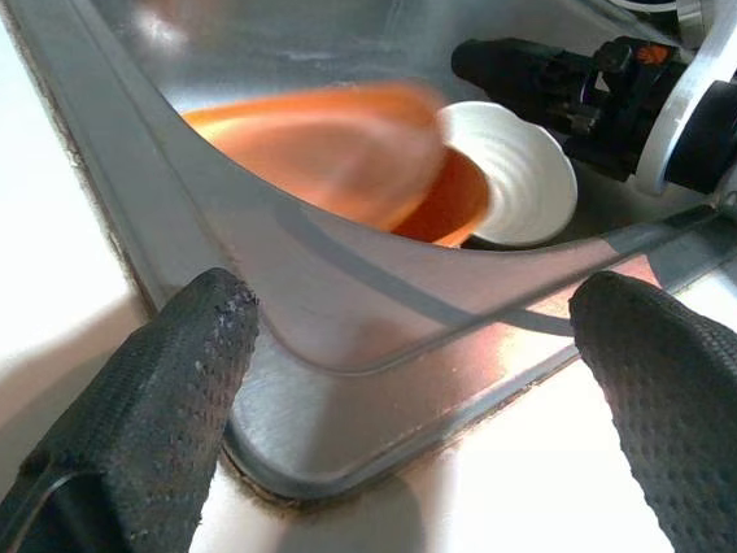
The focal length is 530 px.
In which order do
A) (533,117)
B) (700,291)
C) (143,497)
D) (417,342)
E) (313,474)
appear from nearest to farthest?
1. (143,497)
2. (313,474)
3. (417,342)
4. (700,291)
5. (533,117)

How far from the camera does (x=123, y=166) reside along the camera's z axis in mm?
145

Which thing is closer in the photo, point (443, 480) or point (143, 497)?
point (143, 497)

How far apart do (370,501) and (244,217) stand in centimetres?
8.1

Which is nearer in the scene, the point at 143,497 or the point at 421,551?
the point at 143,497

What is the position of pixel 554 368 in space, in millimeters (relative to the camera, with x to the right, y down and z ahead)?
(51, 25, 146)

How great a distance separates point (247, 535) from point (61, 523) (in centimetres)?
4.9

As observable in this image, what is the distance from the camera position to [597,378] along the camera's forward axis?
9.8 cm

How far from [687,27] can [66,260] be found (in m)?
0.25

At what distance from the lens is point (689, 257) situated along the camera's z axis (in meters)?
0.21

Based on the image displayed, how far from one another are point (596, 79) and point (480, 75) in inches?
2.51

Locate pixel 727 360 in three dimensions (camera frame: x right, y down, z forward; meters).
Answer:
(0.047, 0.011, 0.068)

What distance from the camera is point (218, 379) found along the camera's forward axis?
8.2 cm

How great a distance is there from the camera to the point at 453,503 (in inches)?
4.52

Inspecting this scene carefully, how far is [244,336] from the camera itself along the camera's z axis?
0.09 meters

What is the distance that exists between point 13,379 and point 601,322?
114 millimetres

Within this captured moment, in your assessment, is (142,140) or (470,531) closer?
(470,531)

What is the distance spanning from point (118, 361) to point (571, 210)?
0.805 feet

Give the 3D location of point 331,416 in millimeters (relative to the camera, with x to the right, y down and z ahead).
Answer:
(-8, 29, 111)

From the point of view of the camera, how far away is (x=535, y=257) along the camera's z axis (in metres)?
0.17

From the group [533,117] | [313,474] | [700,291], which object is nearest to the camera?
[313,474]

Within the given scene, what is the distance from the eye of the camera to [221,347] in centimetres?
8.4

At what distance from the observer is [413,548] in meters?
0.11
